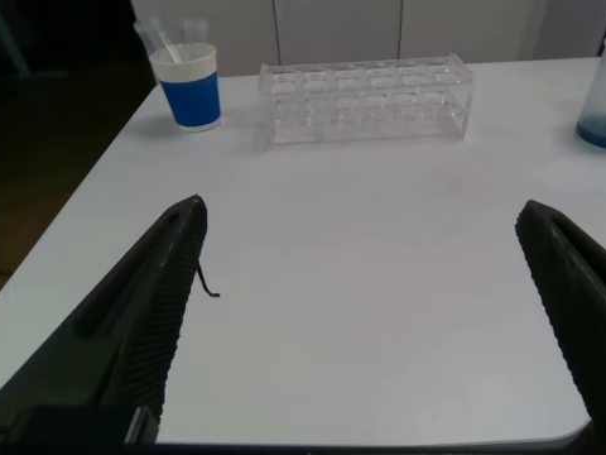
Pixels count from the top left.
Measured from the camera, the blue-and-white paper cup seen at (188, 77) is 47.4 centimeters away.
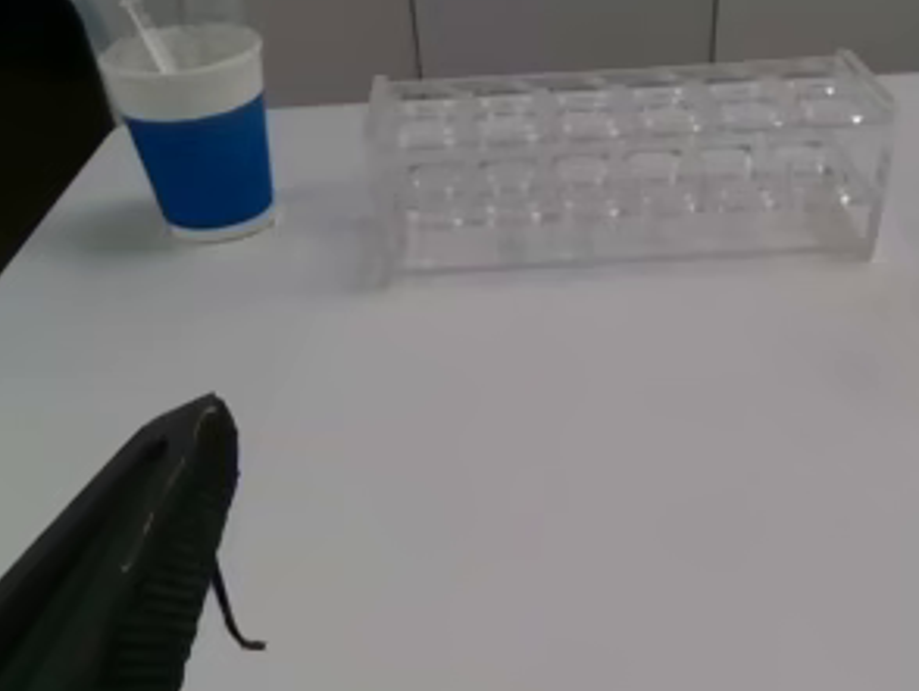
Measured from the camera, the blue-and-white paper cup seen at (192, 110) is 47.7 centimeters away.
